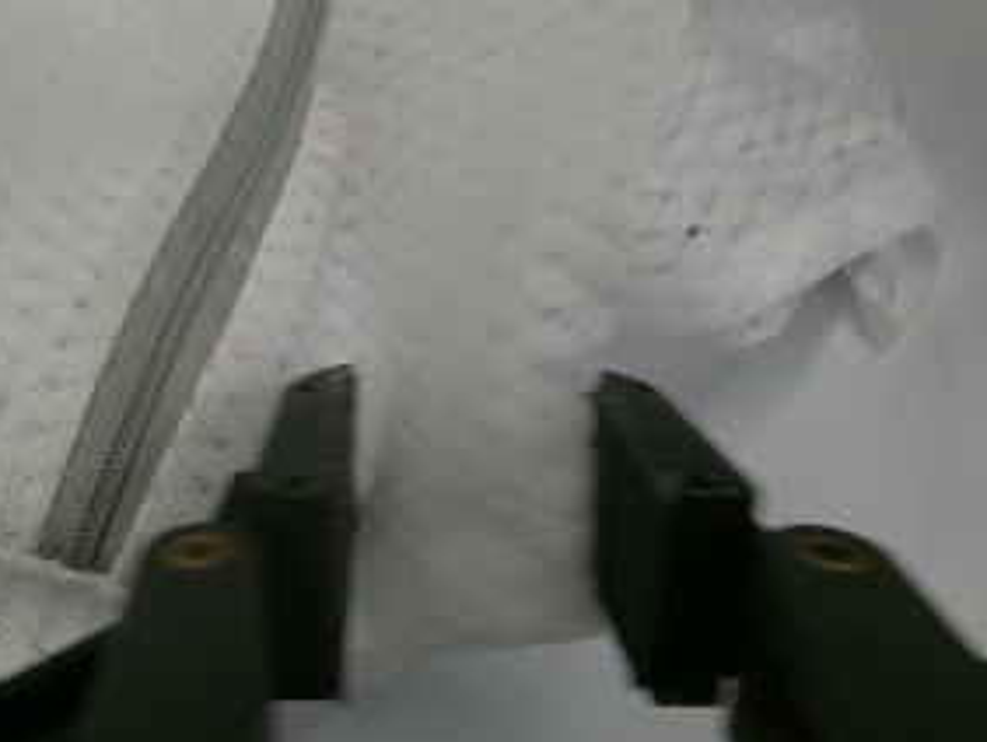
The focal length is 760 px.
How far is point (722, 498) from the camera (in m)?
0.076
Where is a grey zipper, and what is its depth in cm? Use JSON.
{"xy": [201, 271], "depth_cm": 13.9}
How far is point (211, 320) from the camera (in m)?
0.134
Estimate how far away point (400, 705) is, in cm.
12.9
